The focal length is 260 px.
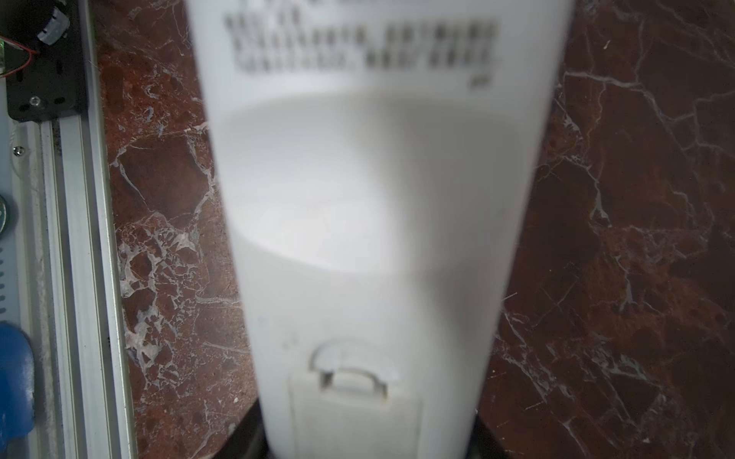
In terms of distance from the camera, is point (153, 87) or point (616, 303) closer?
point (616, 303)

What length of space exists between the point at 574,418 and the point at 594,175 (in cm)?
22.5

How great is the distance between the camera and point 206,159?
0.268 meters

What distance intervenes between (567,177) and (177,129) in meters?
0.408

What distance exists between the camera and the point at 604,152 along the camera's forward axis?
0.887 feet

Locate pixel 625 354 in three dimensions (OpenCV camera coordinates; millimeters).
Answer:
(258, 110, 250)

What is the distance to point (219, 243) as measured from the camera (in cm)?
25.8

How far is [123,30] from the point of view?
283 mm

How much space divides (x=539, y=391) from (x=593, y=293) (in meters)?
0.105

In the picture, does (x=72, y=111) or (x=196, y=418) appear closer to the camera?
(x=196, y=418)

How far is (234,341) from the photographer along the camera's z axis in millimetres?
248

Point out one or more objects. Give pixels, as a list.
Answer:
- latch (350,378)

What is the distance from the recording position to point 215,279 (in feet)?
0.835

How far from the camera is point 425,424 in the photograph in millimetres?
51

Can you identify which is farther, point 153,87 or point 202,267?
point 153,87

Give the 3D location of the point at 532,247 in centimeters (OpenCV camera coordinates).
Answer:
(17.5, 1.5, 26.0)

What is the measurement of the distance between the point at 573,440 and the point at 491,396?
83mm

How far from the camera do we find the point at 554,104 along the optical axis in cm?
27.6
